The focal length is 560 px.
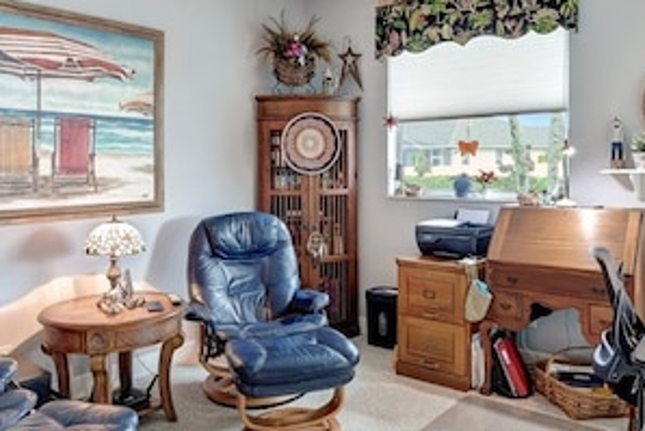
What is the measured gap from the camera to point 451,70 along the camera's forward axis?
3.96 meters

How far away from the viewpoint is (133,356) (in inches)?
139

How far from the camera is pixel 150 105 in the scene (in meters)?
3.55

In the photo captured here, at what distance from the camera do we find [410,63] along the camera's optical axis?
412 centimetres

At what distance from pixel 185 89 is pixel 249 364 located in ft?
6.67

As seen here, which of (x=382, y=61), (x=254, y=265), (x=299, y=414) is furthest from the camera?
(x=382, y=61)

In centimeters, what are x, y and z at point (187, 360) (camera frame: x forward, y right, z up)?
(390, -92, -97)

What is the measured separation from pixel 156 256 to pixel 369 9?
2408 mm

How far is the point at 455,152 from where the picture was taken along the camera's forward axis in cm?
402

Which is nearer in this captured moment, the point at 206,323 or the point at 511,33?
the point at 206,323

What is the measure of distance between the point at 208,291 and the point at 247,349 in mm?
643

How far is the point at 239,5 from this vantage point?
13.3 ft

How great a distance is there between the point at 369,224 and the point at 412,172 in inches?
21.3

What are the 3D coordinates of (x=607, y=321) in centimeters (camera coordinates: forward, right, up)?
(289, 146, -53)

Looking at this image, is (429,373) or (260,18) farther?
(260,18)

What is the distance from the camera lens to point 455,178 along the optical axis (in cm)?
398

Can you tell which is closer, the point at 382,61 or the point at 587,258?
the point at 587,258

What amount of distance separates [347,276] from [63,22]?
2593 mm

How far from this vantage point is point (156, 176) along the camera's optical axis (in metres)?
3.62

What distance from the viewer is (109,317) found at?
110 inches

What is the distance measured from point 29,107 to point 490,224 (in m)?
2.82

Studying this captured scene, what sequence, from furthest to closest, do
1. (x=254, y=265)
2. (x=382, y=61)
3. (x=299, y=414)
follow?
(x=382, y=61)
(x=254, y=265)
(x=299, y=414)

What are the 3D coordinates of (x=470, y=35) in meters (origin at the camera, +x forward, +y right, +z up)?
(3.70, 1.00, 1.23)
